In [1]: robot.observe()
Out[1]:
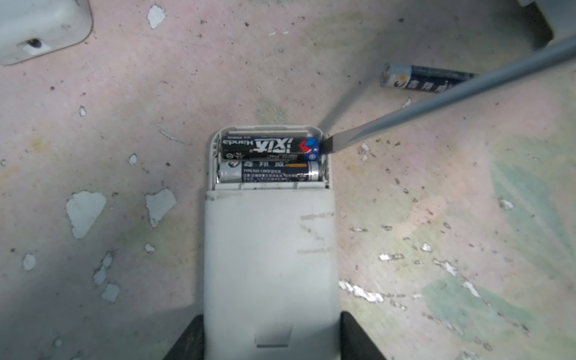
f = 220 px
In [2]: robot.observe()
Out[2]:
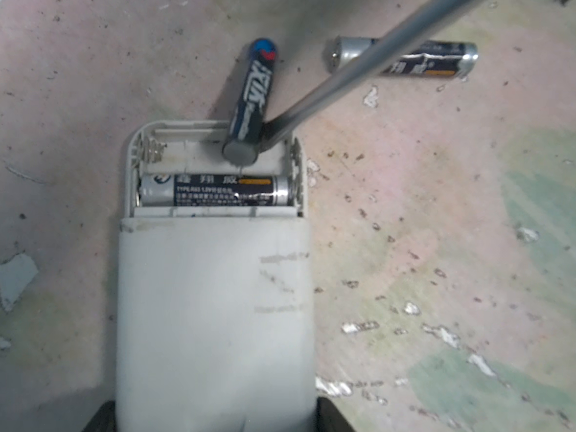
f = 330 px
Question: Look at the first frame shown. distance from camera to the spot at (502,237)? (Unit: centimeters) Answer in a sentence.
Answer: The camera is separated from the spot at (502,237) by 11.0 cm.

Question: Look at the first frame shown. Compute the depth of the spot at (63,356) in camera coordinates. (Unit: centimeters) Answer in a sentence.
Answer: The depth of the spot at (63,356) is 8.6 cm.

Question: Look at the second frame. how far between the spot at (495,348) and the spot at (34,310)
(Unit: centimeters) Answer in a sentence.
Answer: From the spot at (495,348) to the spot at (34,310) it is 14.3 cm.

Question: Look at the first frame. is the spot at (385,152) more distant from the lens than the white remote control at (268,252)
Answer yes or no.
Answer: yes

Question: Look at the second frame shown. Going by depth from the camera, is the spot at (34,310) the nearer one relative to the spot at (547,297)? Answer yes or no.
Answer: yes

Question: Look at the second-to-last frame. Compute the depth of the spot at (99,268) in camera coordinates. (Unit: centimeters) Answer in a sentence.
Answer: Seen from the camera, the spot at (99,268) lies at a depth of 9.4 cm.

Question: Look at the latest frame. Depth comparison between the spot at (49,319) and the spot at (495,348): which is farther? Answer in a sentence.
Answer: Comparing the spot at (495,348) and the spot at (49,319), the more distant object is the spot at (495,348).

